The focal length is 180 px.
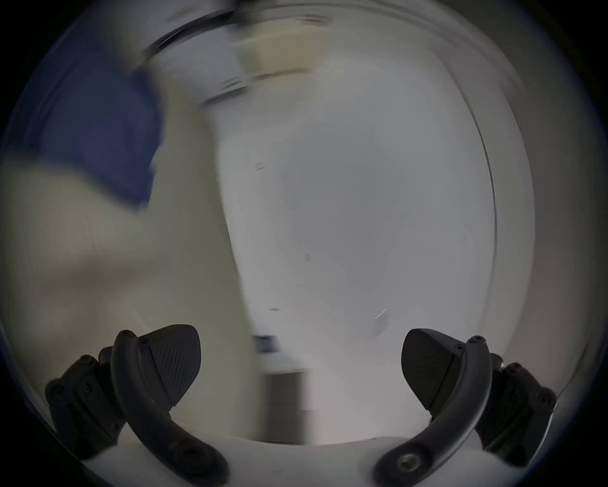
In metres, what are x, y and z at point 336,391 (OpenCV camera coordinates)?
(0.311, 1.408, 1.331)

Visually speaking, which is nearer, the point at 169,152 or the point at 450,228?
the point at 169,152

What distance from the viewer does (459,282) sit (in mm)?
1317

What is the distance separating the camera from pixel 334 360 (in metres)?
1.304

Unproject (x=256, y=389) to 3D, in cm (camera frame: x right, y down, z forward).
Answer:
(-33.2, 100.9, 95.7)

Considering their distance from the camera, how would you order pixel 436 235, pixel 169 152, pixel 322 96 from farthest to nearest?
pixel 436 235 > pixel 322 96 > pixel 169 152

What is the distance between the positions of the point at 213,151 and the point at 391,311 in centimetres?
173.1

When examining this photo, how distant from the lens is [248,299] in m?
1.172

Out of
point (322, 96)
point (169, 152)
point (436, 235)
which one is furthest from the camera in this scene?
point (436, 235)

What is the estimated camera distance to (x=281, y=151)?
3.471 ft

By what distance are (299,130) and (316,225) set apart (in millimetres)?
654

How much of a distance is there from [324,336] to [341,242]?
742 millimetres

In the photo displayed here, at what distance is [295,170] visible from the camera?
3.555 feet

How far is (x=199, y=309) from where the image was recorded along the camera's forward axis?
0.605 m

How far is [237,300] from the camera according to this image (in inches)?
41.88

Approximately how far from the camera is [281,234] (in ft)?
3.714

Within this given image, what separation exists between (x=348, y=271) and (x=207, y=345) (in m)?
0.960

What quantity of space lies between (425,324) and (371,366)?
2.091ft

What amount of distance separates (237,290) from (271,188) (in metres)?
0.693

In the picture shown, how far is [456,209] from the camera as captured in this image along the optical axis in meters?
1.208

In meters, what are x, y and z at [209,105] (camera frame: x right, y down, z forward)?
(-0.712, -1.039, 0.954)
